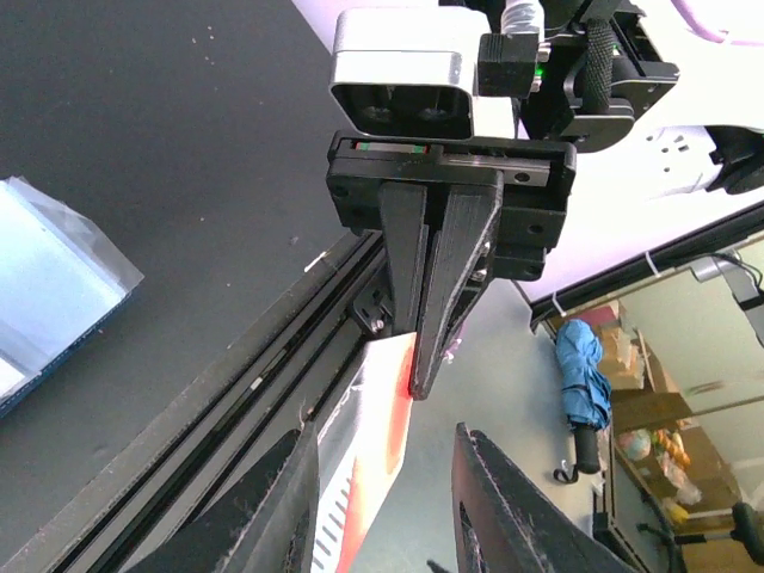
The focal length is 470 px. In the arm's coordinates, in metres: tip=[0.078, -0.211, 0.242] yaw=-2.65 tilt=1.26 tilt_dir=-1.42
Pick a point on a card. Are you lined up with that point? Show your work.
Card: pixel (375, 417)
Spot straight below the gripper: (36, 564)
Offset right in the image ≈ 0.027 m
Offset up in the image ≈ 0.024 m
Image right, in the arm's axes = (cos(yaw), sin(yaw)) = (cos(-2.65), sin(-2.65)) = (-0.882, -0.472)
Image up, in the arm's axes = (-sin(yaw), cos(yaw)) = (0.472, -0.882)
Move = offset right × image right + offset up × image up = 0.027 × (-0.882, -0.472) + 0.024 × (0.472, -0.882) = (-0.012, -0.034) m
Target = tip + move = (0.078, -0.211) + (-0.012, -0.034) = (0.066, -0.245) m
Length of the move = √((-0.012)² + (-0.034)²) = 0.036 m
Lined up (within 0.02 m)? 0.036 ≥ 0.02, so no
